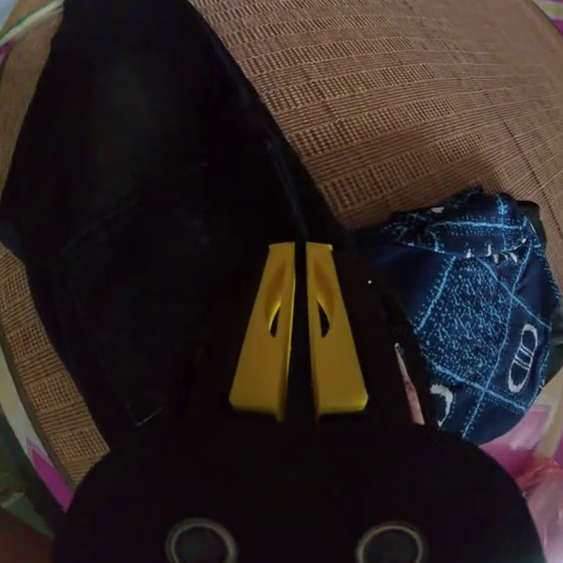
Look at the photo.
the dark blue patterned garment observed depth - 23.5 centimetres.
